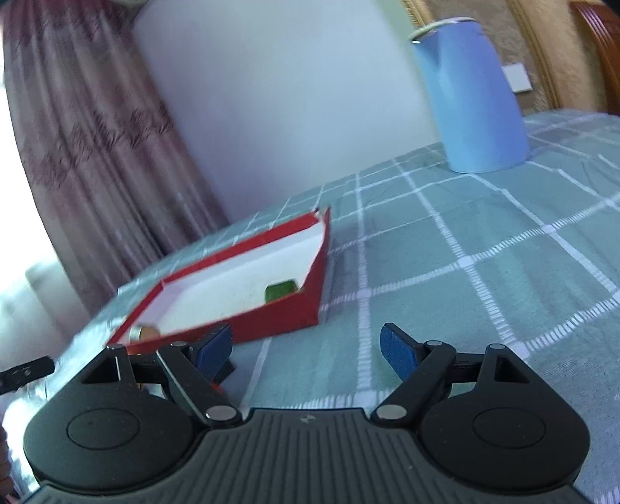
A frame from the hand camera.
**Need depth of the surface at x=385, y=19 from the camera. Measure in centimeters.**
72.5

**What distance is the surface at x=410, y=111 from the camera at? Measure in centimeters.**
89.3

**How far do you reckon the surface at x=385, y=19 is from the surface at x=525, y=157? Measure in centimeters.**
80.5

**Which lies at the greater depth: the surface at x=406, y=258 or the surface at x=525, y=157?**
surface at x=525, y=157

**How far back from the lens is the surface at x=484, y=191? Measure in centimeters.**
29.3

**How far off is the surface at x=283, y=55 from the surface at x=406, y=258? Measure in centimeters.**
106.9

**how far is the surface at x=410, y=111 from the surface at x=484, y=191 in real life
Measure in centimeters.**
76.7

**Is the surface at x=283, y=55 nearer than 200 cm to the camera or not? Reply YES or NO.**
YES

